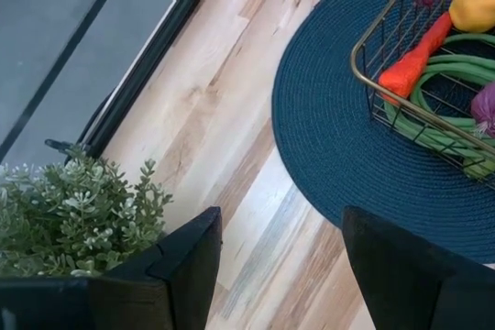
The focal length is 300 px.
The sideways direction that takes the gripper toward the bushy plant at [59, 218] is left.
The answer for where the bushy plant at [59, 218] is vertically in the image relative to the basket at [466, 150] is down.
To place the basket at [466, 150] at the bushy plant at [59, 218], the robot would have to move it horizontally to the left in the image.
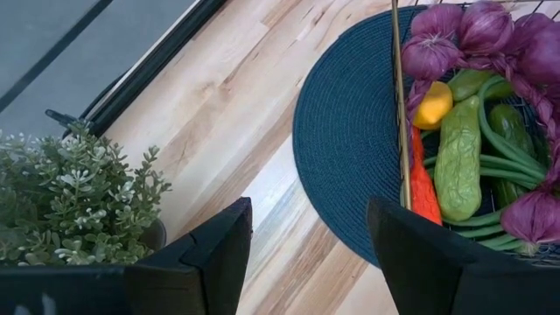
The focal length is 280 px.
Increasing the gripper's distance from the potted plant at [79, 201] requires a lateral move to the right.
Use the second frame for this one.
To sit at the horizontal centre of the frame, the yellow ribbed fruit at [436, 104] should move left.
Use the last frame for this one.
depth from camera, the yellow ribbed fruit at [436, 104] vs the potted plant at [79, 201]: farther
